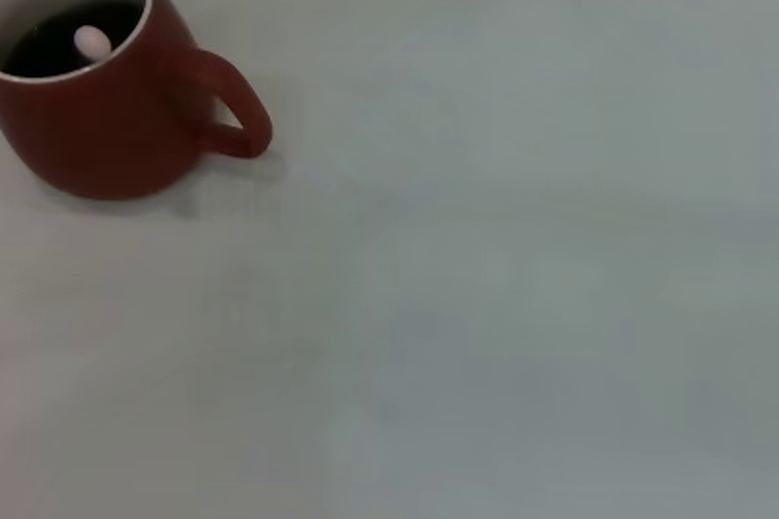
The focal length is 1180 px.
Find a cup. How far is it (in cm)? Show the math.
Position in the image: (105, 113)
Edge pixels: (22, 160), (182, 15)
Apparent size = sqrt((182 - 22)^2 + (160 - 15)^2) = 216 px
True size ≈ 10.2 cm
Depth = focal length * true size / apparent size = 1180 * 10.2 / 216 = 55.7 cm
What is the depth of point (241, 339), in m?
0.532
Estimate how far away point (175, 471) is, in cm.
50.0
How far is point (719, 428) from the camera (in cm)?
51.1
